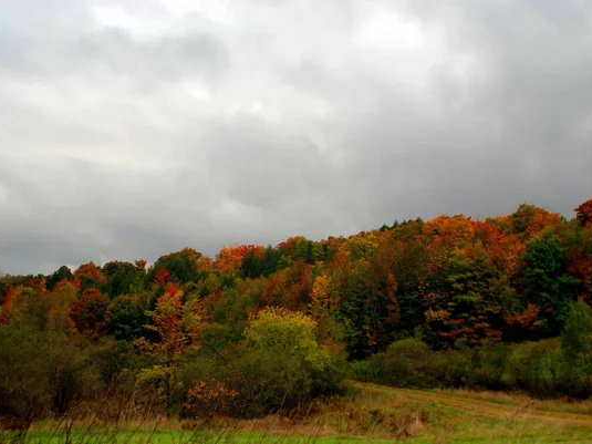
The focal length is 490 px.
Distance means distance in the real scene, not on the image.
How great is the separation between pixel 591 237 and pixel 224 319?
2151 inches

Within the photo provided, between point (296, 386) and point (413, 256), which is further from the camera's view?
point (413, 256)

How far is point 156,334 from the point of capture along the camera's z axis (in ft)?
221

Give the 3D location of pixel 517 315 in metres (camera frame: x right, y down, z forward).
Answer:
(27.08, 11.38, 58.86)

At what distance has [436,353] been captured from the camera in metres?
49.1

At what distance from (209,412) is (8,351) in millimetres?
24316

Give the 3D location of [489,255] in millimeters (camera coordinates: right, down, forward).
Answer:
(26481, 4554, 65880)

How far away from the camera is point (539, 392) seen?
3653 cm

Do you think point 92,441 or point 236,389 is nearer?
point 92,441

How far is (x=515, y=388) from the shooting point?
124 feet

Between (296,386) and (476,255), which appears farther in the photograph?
(476,255)

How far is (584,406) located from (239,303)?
184 feet

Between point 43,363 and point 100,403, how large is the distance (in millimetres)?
22073

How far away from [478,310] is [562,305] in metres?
10.3

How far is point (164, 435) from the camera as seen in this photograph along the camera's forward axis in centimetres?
1350

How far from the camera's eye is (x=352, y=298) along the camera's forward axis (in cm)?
6857

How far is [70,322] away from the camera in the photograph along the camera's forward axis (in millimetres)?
73455

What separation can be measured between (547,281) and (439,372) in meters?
25.0

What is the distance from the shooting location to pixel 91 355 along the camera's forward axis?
47771 millimetres

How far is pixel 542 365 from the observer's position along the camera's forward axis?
37.5 metres

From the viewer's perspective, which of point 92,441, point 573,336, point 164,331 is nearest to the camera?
point 92,441

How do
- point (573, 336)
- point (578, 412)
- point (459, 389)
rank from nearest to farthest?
point (578, 412)
point (573, 336)
point (459, 389)

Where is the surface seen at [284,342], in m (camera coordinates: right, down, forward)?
(-0.95, 10.52, 42.41)
